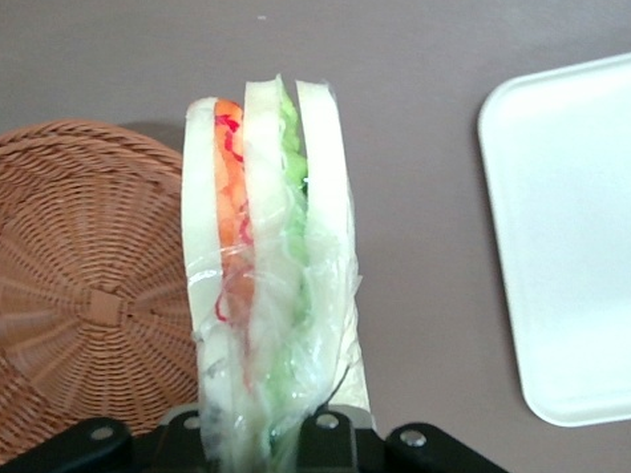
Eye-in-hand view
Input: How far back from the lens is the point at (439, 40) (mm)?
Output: About 364 millimetres
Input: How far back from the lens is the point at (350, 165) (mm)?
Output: About 389 millimetres
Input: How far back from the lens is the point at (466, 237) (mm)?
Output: About 388 millimetres
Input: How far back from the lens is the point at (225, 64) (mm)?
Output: About 384 millimetres
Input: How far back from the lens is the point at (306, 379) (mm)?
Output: About 125 millimetres
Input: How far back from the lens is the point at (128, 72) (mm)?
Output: About 394 millimetres
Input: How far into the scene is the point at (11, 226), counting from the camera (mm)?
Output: About 414 millimetres
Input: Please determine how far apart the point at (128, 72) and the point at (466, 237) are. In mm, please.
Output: About 289 millimetres
